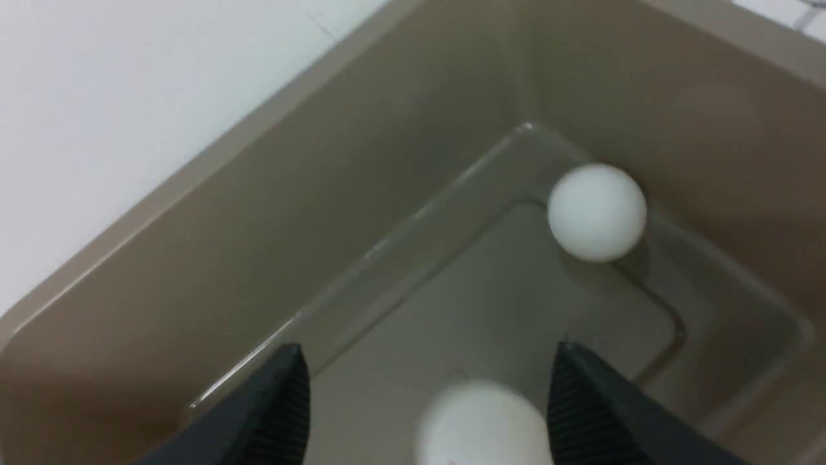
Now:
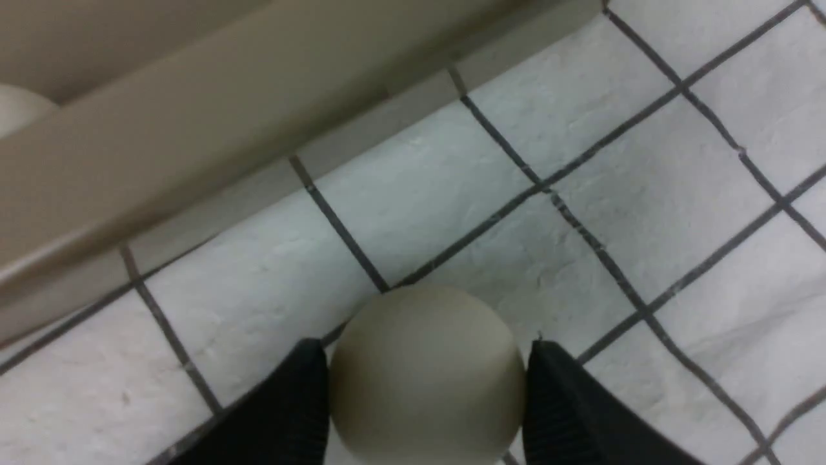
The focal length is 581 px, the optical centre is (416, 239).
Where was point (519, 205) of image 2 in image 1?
out of view
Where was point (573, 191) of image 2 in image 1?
out of view
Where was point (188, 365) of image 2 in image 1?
out of view
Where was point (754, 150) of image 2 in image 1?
out of view
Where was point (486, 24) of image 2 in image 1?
moved
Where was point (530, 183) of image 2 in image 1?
out of view
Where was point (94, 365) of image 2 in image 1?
out of view
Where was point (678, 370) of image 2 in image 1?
out of view
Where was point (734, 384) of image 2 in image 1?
out of view
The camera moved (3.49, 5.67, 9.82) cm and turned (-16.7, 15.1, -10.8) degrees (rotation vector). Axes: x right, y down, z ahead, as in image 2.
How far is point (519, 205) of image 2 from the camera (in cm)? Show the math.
Same point in image 1: out of view, so can't triangulate
Depth: about 14.9 cm
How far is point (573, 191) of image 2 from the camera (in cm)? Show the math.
Same point in image 1: out of view, so can't triangulate
Depth: about 15.0 cm
